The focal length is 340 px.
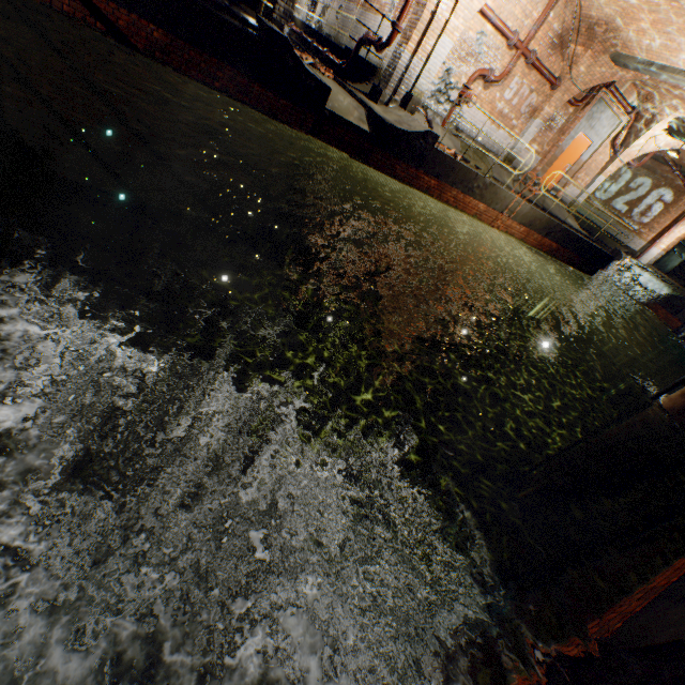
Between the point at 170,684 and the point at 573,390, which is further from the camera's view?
the point at 573,390

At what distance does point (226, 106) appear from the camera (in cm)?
763

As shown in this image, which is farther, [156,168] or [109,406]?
[156,168]

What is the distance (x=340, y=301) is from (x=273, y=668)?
29.3ft

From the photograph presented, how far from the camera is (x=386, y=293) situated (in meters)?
12.7

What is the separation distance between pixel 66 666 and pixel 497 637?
421 centimetres

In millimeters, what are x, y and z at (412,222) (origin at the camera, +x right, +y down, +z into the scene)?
(2348, -4032, 11469)

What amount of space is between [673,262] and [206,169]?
30.2 metres

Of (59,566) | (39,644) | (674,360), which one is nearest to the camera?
(39,644)

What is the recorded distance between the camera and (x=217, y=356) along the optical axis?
24.7ft

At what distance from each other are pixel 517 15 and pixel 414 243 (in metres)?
6.87

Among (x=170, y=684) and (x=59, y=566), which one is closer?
(x=170, y=684)

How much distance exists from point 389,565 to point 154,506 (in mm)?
3826

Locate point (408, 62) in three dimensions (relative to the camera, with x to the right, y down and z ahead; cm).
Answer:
(193, -822, 1005)

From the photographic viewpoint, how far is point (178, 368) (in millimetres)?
6953

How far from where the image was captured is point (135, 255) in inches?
320

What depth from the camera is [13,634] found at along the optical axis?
350 centimetres

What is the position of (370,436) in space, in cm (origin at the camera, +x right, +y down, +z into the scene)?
(69, 227, 831)

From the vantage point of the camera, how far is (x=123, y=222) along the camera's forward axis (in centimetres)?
827

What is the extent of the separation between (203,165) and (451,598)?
10276mm

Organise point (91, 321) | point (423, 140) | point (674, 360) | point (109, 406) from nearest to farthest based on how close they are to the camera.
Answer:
point (109, 406)
point (91, 321)
point (423, 140)
point (674, 360)

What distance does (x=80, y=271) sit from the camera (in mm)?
7215

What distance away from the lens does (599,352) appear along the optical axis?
20.5 m
